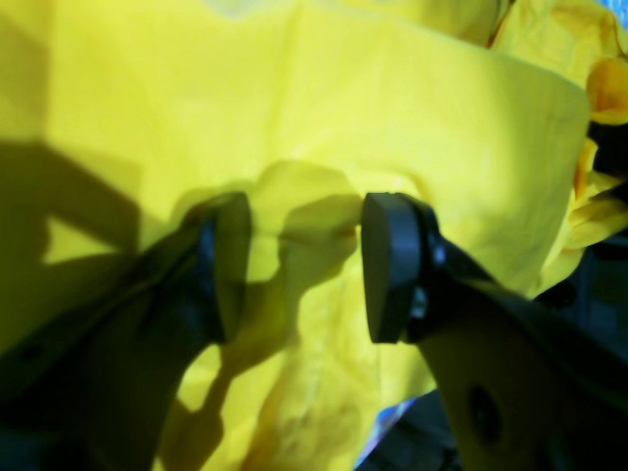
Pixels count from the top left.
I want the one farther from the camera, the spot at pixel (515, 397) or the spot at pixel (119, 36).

spot at pixel (119, 36)

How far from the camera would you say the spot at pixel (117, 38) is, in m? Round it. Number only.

0.09

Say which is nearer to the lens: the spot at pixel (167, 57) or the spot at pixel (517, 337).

spot at pixel (517, 337)

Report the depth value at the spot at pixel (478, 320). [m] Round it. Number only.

0.07

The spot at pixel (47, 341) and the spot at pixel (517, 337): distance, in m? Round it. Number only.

0.08

